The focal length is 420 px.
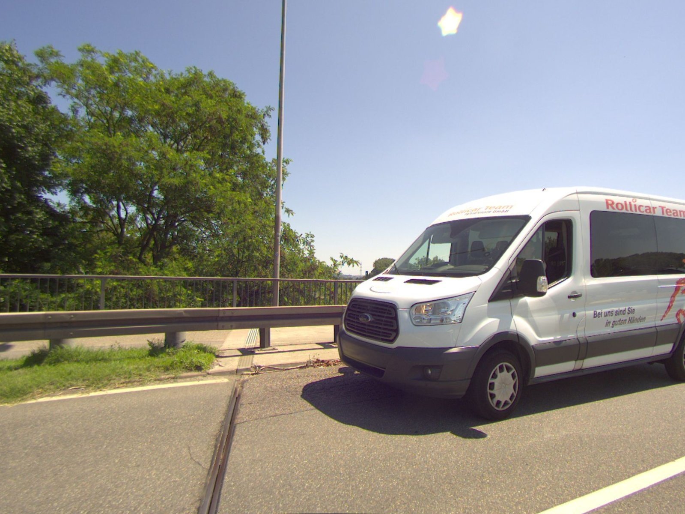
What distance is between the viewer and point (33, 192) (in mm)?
11408

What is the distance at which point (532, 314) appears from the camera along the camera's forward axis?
436cm

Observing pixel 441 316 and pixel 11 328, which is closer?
pixel 441 316

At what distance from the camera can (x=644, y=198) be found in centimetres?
554

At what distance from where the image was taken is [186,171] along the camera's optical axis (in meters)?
10.1

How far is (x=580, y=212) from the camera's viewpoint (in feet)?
16.0

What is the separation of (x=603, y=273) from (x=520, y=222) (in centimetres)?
107

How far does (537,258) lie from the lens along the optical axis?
4.48 meters

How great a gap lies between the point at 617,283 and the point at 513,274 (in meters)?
1.70

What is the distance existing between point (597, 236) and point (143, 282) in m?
7.71

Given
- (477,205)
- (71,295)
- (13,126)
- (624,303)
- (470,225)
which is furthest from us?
(13,126)

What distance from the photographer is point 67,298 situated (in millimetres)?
7934

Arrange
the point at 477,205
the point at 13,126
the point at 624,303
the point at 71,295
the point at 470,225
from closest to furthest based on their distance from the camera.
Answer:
the point at 624,303 < the point at 470,225 < the point at 477,205 < the point at 71,295 < the point at 13,126

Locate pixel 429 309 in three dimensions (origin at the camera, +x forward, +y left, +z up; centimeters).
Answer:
(429, -88, -51)

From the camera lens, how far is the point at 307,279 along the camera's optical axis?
1010 centimetres

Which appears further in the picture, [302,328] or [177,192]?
[177,192]

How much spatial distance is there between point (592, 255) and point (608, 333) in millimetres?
911

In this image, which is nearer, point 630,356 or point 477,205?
point 630,356

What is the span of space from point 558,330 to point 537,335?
0.24 meters

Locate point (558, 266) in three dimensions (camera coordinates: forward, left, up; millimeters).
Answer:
(4322, -2177, -92)

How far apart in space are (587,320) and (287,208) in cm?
1159

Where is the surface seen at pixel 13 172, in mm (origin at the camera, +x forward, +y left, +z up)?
(10427, 8291, 2039)

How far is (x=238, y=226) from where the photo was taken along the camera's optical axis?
9612 mm
